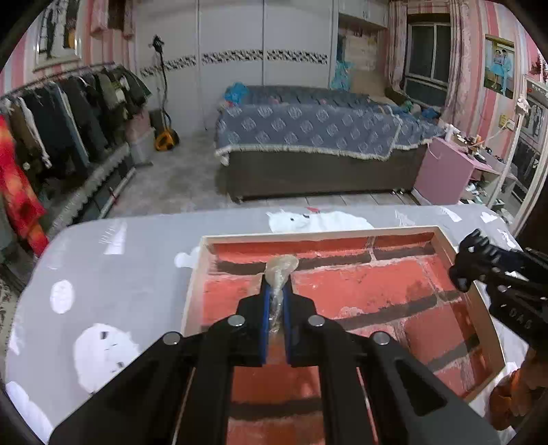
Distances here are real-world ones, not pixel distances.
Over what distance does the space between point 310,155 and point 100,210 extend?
180.1 centimetres

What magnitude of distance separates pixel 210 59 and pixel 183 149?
1.44 meters

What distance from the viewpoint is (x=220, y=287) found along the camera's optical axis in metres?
0.22

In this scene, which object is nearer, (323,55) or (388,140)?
(388,140)

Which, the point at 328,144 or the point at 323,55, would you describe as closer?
the point at 328,144

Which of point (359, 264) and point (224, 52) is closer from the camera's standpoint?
point (359, 264)

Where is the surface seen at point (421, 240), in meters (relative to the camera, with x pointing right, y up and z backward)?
(0.224, -0.024, -0.265)

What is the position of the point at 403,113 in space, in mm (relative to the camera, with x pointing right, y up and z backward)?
(1579, 1368, -1958)

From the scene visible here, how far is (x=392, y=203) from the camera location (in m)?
1.65

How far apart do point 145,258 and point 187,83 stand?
3269 millimetres

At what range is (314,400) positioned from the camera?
13.3 cm

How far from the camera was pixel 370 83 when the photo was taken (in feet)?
8.74

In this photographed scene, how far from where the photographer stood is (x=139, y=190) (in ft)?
5.85

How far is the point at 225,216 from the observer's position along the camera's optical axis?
0.31 m

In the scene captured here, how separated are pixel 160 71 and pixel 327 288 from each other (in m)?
3.54

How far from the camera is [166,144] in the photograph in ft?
8.15

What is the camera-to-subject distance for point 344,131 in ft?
4.17
